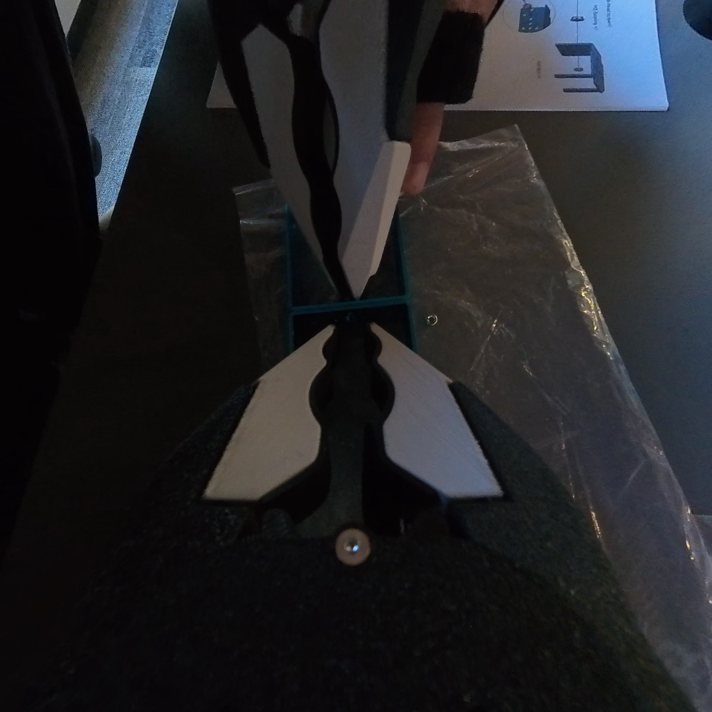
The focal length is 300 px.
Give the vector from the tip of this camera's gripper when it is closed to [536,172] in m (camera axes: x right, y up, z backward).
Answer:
(0.105, 0.092, -0.021)

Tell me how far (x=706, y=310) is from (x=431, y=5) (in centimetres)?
18.2

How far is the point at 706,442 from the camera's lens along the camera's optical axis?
0.440 ft

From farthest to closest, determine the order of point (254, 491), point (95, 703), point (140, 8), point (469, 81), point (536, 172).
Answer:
point (140, 8)
point (536, 172)
point (469, 81)
point (254, 491)
point (95, 703)

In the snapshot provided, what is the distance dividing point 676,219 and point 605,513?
158 millimetres

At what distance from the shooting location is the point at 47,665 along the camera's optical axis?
13.3 centimetres

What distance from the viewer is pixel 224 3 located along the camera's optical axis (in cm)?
10.7

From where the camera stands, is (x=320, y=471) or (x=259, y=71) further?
(x=259, y=71)

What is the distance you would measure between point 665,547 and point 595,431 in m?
0.051

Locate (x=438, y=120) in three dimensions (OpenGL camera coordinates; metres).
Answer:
(0.032, 0.091, -0.115)

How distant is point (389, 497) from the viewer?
0.074 meters

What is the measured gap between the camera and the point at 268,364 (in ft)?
0.521

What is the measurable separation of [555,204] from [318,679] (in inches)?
8.49

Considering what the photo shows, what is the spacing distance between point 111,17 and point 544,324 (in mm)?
2324

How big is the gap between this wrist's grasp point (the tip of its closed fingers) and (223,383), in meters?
0.076

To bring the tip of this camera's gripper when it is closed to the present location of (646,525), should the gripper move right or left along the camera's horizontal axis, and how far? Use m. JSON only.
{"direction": "right", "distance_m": 0.126}

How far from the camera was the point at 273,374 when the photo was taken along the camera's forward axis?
0.099m

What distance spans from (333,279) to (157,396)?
11.4 centimetres

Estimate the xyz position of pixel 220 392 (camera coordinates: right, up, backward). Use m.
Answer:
(-0.072, -0.019, -0.157)

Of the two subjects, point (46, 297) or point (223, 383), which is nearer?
point (223, 383)

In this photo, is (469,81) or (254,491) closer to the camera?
(254,491)

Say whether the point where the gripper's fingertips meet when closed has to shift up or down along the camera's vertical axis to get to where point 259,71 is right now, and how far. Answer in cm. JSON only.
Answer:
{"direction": "up", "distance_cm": 9.0}

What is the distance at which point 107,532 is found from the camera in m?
0.145

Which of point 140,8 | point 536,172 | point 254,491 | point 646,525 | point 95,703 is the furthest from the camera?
point 140,8

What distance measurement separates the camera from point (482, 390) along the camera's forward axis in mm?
147

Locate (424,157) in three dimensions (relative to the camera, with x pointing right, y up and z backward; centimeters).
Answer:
(2.8, 8.1, -12.2)

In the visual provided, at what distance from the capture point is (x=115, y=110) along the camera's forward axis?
1.246 m
